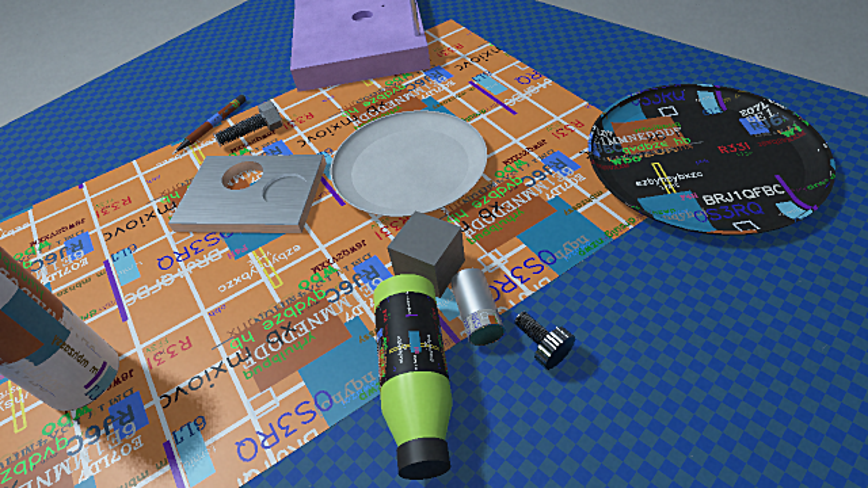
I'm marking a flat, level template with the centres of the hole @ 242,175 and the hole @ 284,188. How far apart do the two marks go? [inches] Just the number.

2.0

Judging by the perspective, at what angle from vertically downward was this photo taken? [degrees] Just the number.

41

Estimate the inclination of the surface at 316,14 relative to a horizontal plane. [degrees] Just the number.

0

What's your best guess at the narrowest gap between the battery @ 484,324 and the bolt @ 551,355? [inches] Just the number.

0.3

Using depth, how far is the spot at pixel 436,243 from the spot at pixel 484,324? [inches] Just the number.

2.8

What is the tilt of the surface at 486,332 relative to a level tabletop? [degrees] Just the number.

89

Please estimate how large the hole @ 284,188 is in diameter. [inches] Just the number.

1.6

